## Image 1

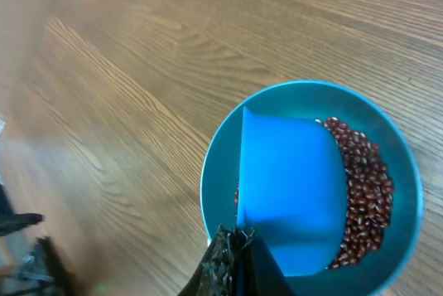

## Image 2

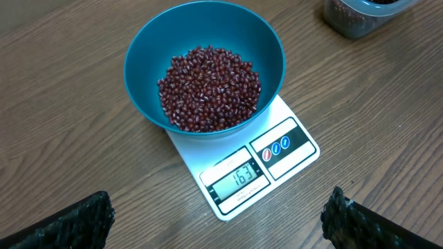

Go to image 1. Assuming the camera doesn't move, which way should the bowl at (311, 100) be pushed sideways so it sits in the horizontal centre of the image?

left

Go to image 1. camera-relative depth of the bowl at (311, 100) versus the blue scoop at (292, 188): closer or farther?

farther

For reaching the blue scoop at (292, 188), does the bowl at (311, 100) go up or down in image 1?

down

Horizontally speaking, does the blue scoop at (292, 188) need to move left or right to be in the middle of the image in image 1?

left

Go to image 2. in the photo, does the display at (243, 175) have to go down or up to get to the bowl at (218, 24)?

up

